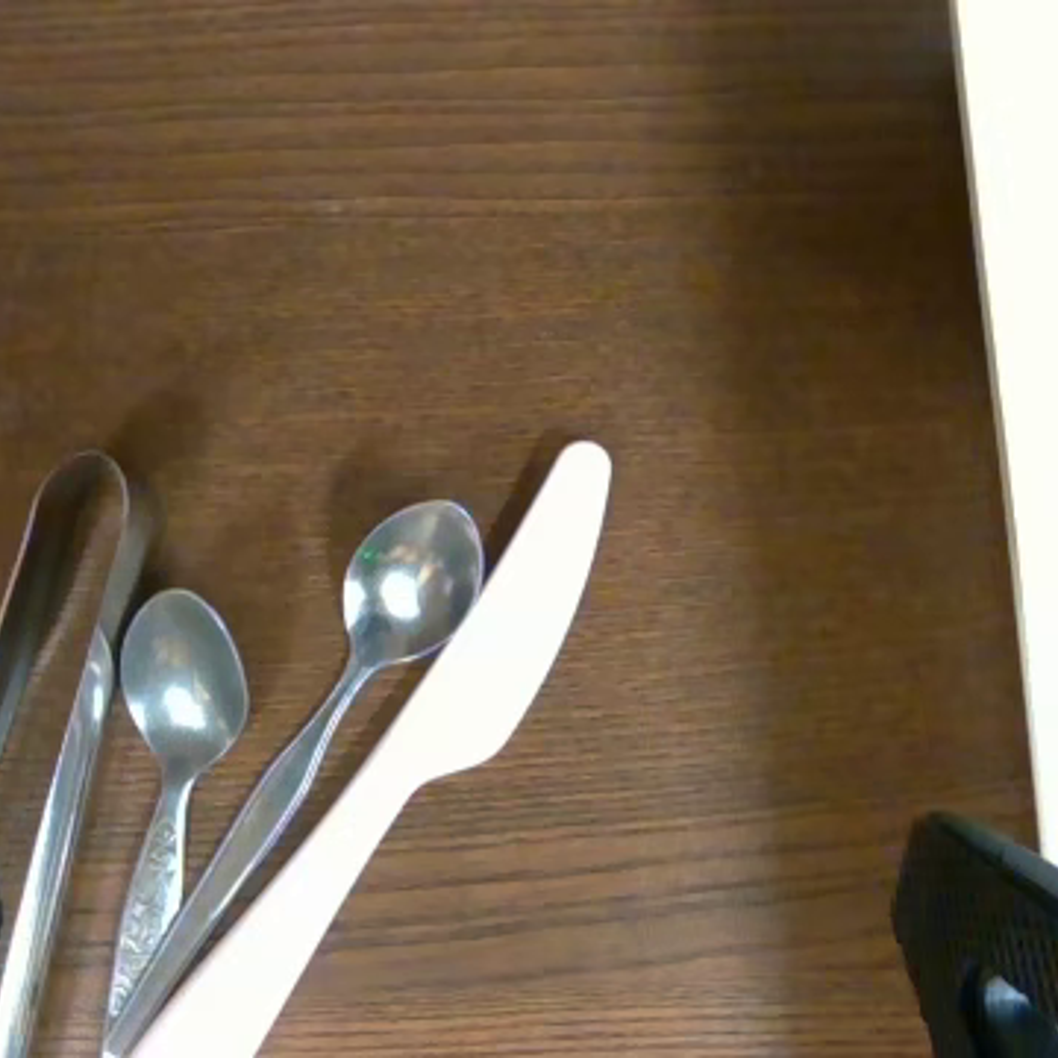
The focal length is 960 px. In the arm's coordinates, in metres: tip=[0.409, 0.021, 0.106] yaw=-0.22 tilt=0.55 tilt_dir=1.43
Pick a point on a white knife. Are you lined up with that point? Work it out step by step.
White knife: pixel (459, 718)
Going straight down, the gripper lands at: (470, 736)
Offset right in the picture ≈ -0.002 m
Offset up in the picture ≈ 0.004 m
Picture right, in the arm's axes = (cos(yaw), sin(yaw)) = (cos(-0.22), sin(-0.22)) = (0.976, -0.218)
Picture up, in the arm's axes = (-sin(yaw), cos(yaw)) = (0.218, 0.976)
Move = offset right × picture right + offset up × picture up = -0.002 × (0.976, -0.218) + 0.004 × (0.218, 0.976) = (-0.001, 0.004) m
Goal = tip + move = (0.409, 0.021) + (-0.001, 0.004) = (0.408, 0.025) m
Length of the move = √((-0.001)² + 0.004²) = 0.004 m
Lined up (within 0.02 m)? 0.004 < 0.02, so yes
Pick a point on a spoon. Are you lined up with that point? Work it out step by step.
Spoon: pixel (412, 577)
Going straight down, the gripper lands at: (470, 736)
Offset right in the picture ≈ -0.012 m
Offset up in the picture ≈ 0.033 m
Picture right, in the arm's axes = (cos(yaw), sin(yaw)) = (cos(-0.22), sin(-0.22)) = (0.976, -0.218)
Picture up, in the arm's axes = (-sin(yaw), cos(yaw)) = (0.218, 0.976)
Move = offset right × picture right + offset up × picture up = -0.012 × (0.976, -0.218) + 0.033 × (0.218, 0.976) = (-0.005, 0.035) m
Goal = tip + move = (0.409, 0.021) + (-0.005, 0.035) = (0.404, 0.056) m
Length of the move = √((-0.005)² + 0.035²) = 0.035 m
Lined up (within 0.02 m)? 0.035 ≥ 0.02, so no
